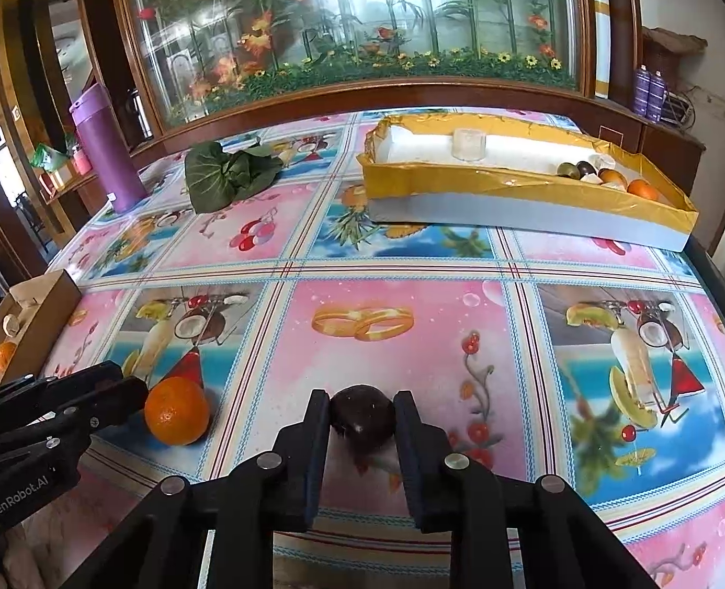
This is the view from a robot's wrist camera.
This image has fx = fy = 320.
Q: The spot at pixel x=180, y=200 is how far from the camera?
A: About 14.0in.
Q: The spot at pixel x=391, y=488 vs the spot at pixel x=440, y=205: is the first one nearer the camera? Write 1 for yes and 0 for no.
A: 1
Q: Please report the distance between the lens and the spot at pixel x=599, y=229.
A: About 7.5in.
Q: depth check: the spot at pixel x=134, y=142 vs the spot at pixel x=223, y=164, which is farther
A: The spot at pixel x=134, y=142.
